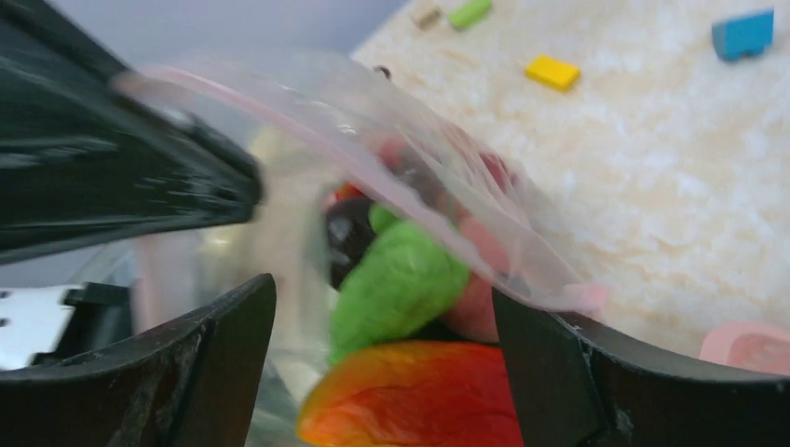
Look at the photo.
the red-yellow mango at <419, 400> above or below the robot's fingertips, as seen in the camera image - Below
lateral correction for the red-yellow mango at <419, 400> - Right
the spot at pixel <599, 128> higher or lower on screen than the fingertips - Higher
